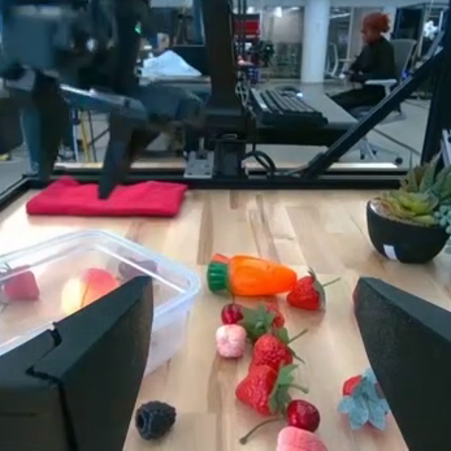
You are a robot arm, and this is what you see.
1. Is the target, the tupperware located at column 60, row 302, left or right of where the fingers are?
left
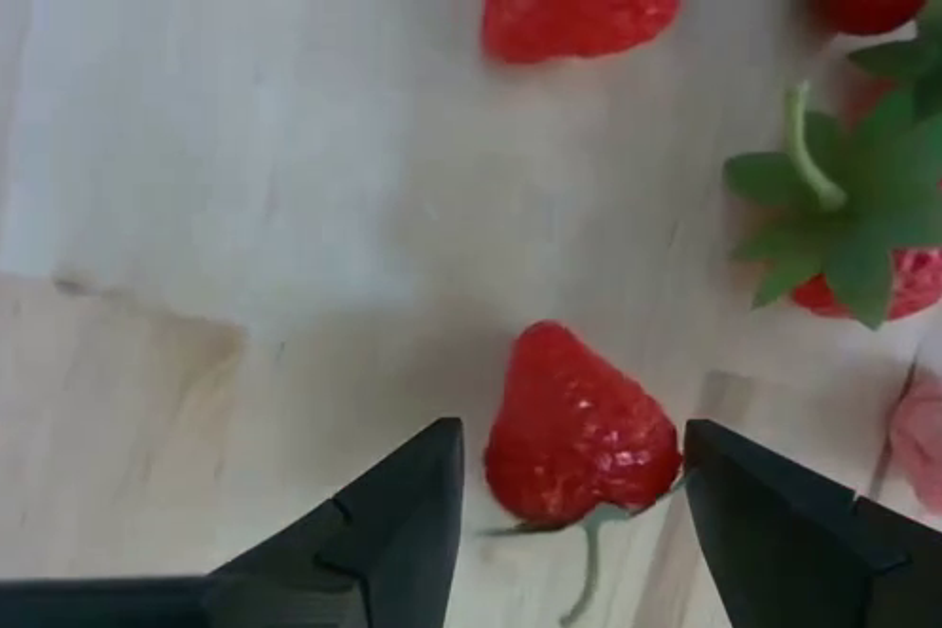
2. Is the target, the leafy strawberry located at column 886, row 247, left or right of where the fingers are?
right
